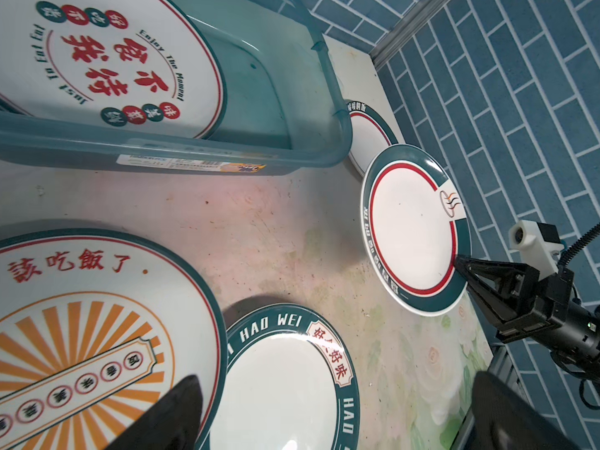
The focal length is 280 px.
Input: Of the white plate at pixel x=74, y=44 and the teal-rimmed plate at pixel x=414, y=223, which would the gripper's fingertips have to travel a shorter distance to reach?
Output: The teal-rimmed plate
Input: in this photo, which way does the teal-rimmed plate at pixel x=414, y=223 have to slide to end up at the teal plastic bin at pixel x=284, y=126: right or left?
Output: Left
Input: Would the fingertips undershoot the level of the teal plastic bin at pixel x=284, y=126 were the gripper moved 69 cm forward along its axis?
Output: No
